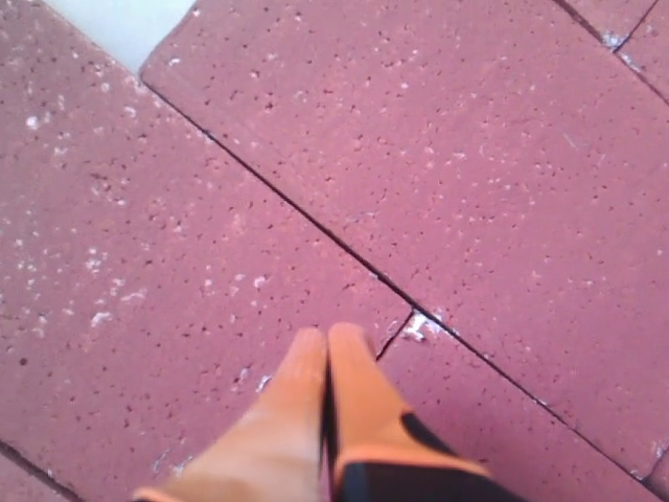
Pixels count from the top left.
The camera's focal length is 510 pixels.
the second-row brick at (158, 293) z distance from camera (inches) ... 6.8
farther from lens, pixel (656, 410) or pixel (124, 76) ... pixel (656, 410)
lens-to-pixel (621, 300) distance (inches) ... 7.7
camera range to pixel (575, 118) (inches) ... 7.5
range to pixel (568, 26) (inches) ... 7.5
